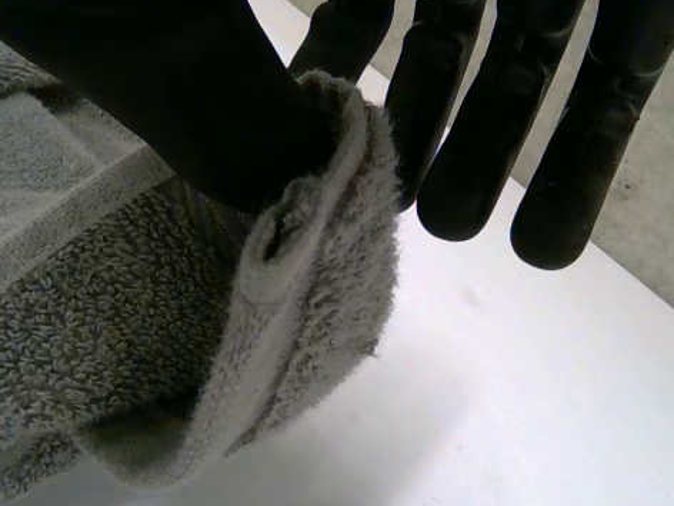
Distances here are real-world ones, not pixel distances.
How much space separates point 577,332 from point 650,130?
0.905 ft

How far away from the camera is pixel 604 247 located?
26.41 inches

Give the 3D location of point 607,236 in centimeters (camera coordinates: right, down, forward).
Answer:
(33.2, -2.0, 66.9)

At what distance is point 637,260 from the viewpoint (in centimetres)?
65.4

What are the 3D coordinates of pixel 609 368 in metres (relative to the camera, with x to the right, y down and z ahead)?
(0.244, 0.103, 0.489)

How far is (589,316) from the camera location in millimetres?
537

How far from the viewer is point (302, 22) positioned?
2.668 ft

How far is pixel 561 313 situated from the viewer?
1.698 ft

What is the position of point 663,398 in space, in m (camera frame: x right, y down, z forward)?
(0.296, 0.132, 0.489)

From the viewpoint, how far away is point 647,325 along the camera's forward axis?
0.581m

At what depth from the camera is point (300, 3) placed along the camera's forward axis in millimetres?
858

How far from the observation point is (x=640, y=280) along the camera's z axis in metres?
0.645

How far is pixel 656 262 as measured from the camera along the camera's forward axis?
2.107 ft
